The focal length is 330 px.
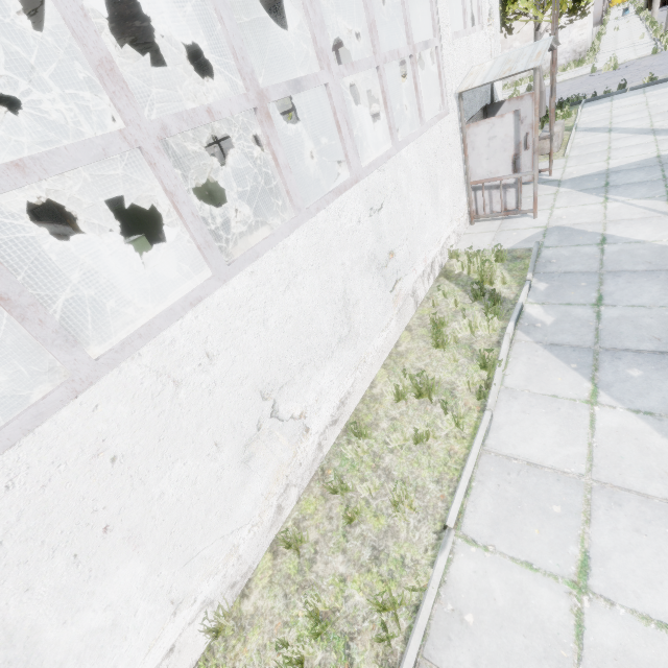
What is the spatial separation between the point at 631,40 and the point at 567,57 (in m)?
6.44

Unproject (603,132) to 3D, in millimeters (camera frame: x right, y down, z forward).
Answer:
(9037, -6765, 11188)

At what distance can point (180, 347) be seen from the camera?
274cm

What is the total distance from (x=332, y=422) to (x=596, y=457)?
2.94m

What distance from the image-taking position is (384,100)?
16.6 feet

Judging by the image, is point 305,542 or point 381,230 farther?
point 381,230

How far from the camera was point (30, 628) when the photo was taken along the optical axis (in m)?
2.11

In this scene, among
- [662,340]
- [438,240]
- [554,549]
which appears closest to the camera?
[554,549]

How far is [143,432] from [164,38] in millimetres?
13881

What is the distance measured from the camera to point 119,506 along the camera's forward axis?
2469 mm

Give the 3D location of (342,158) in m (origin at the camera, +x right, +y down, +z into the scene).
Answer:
(0.12, -2.35, 4.46)

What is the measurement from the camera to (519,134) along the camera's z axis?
7.48 m

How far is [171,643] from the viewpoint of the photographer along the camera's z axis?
2.91 meters

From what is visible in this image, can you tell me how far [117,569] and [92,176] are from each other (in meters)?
20.7

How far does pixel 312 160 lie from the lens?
15031 mm

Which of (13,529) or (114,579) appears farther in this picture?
(114,579)

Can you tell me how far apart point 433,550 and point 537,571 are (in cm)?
86

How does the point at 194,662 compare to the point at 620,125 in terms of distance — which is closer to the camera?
the point at 194,662

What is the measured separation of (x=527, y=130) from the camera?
8.90m

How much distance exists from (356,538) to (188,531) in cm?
169

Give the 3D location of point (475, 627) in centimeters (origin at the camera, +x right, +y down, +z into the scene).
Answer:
(115, 238, 271)

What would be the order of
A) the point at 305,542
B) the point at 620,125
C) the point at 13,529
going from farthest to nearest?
the point at 620,125, the point at 305,542, the point at 13,529

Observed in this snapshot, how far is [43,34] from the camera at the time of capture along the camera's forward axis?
7.75 meters
